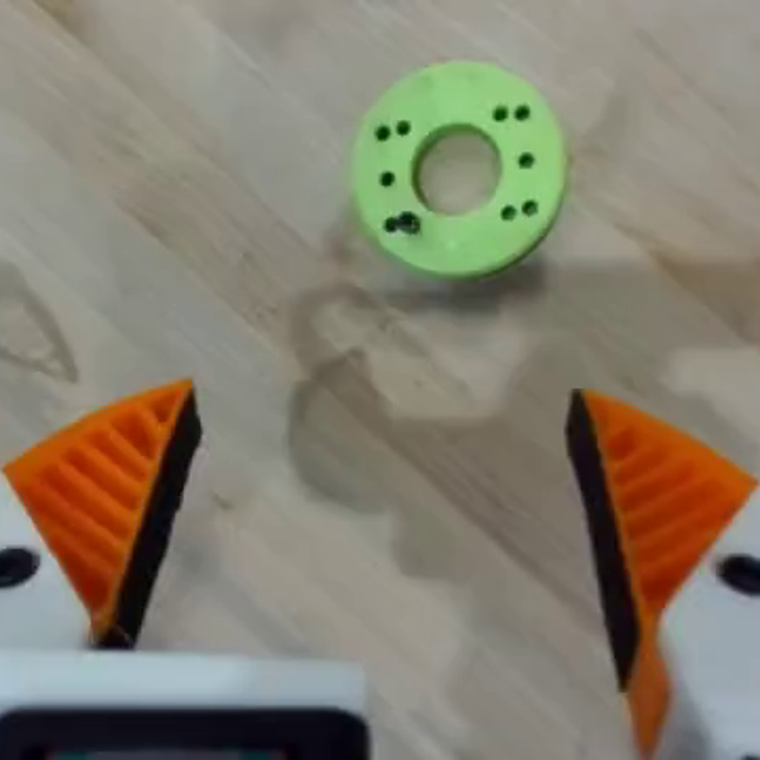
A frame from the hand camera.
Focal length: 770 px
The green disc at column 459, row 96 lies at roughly 316 millimetres from the camera.
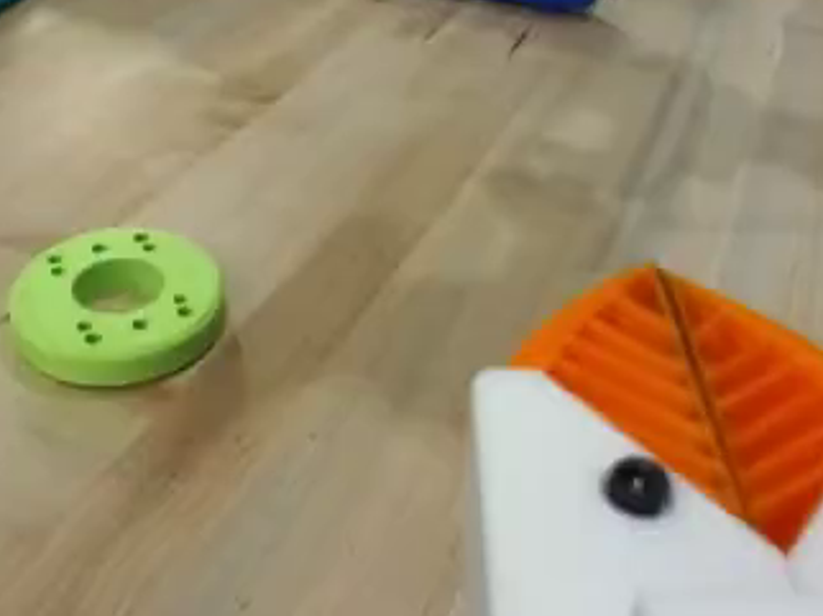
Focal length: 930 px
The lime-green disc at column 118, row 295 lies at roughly 418 millimetres from the camera.
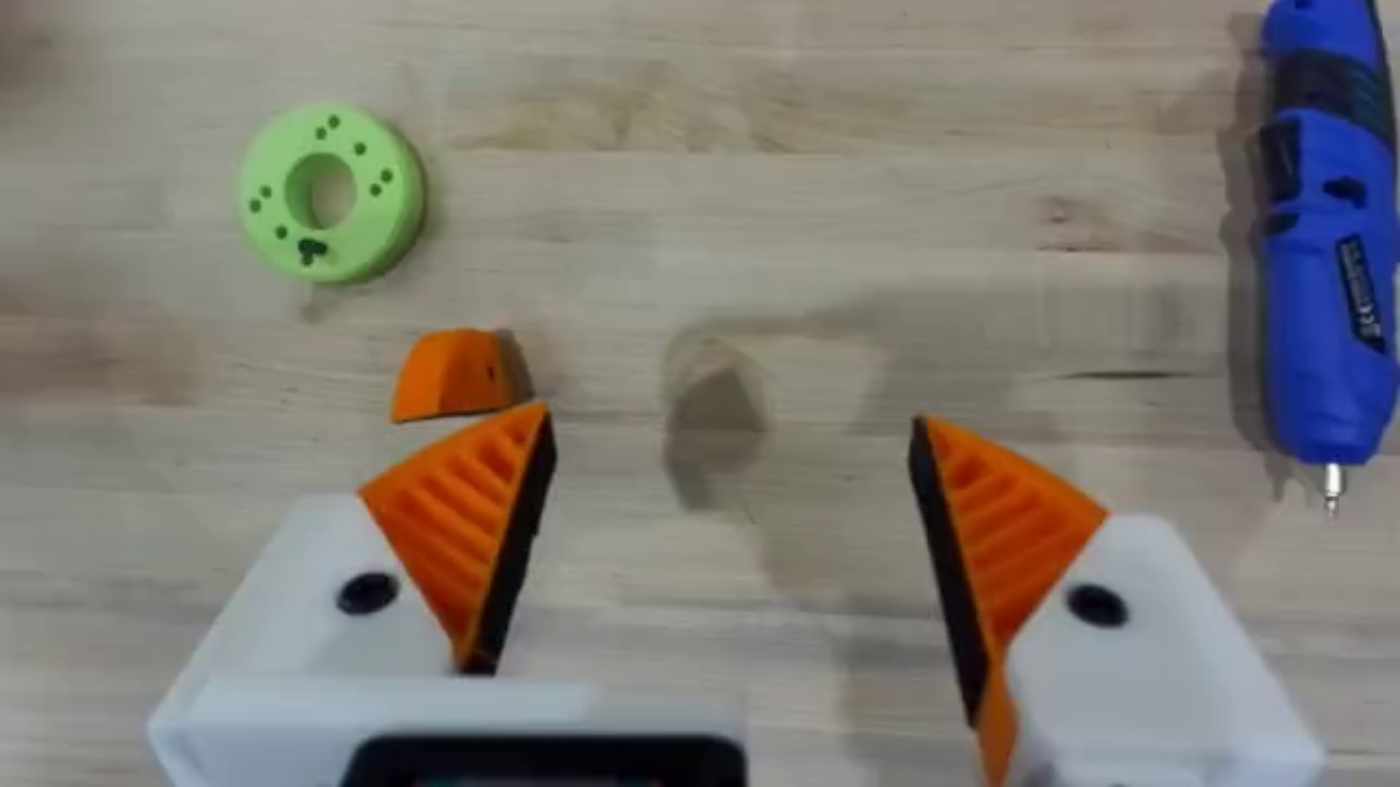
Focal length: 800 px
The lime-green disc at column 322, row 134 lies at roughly 397 millimetres from the camera.
